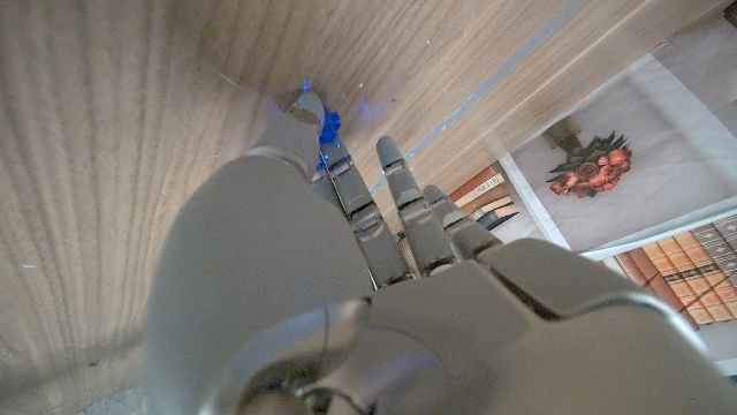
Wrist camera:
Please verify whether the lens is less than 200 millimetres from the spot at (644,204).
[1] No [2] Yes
1

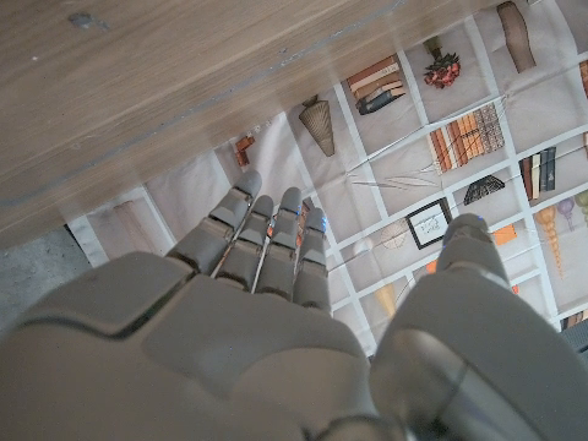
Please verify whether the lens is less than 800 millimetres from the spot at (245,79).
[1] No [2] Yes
2

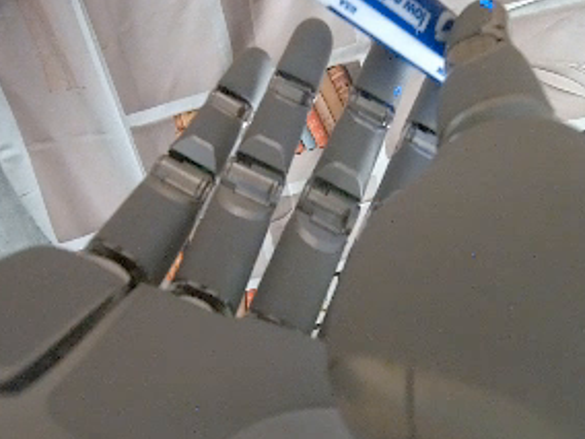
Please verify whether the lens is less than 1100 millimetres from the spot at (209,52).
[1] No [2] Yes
2

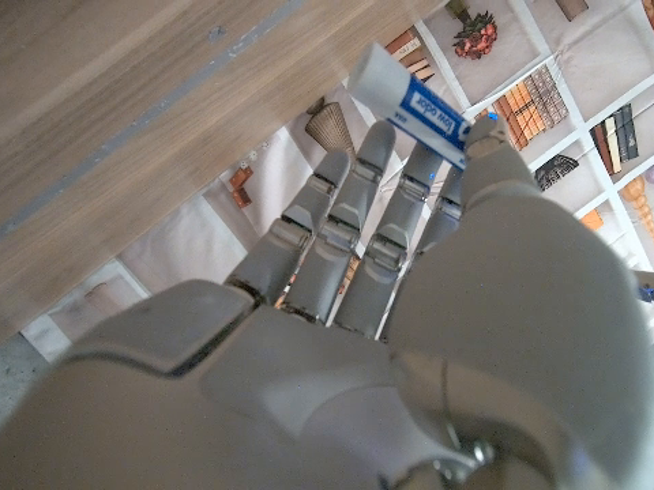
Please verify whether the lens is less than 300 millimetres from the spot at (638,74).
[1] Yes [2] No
2

